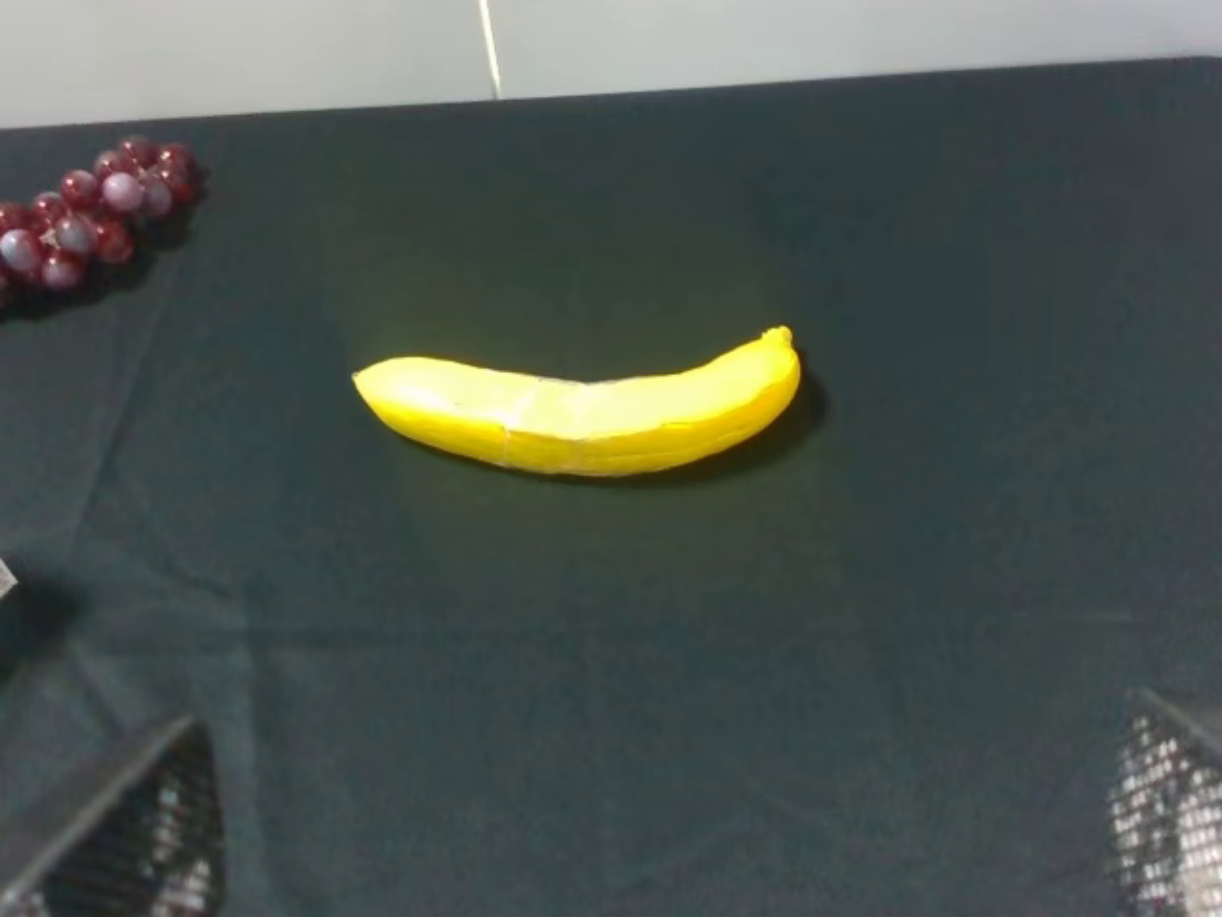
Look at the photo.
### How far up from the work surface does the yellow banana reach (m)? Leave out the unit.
0.036

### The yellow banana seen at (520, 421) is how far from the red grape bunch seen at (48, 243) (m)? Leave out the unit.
0.263

